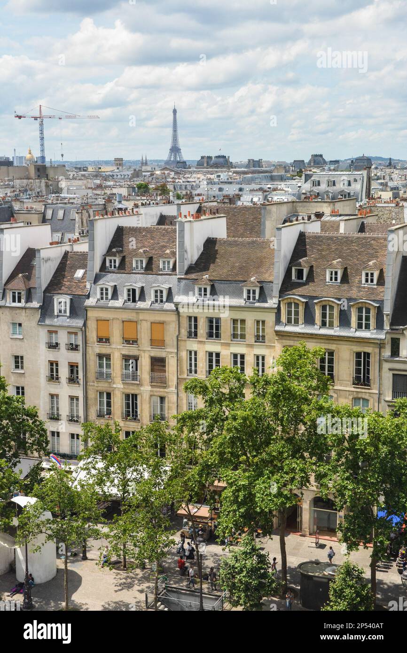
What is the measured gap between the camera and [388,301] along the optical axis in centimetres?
5019

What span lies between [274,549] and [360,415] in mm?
15880

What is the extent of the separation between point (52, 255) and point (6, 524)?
25.2 meters

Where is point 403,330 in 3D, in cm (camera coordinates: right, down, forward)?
(1256, 25, 4950)

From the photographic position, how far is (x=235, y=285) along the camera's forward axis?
184ft

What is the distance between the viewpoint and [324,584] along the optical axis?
43.6 metres

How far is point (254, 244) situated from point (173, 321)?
8762 millimetres

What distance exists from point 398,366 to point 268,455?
12422mm

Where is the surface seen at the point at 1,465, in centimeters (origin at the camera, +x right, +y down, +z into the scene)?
(-1193, 821, 4647)

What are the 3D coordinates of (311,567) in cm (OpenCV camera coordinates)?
(617, 1377, 4497)

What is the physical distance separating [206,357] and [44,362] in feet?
44.6

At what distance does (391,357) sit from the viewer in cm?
5003

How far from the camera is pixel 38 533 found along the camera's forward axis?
4384cm

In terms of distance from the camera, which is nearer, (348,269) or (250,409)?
(250,409)

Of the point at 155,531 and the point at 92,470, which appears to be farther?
the point at 92,470

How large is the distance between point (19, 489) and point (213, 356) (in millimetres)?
16157

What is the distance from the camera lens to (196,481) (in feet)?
147

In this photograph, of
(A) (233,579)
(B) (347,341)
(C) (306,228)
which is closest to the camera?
(A) (233,579)

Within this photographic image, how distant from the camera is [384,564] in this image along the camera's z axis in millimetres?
49500

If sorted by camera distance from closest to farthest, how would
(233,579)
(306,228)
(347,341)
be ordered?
(233,579), (347,341), (306,228)

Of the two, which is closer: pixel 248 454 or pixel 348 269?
pixel 248 454

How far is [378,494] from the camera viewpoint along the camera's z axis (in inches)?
1601

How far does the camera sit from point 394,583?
4703 cm
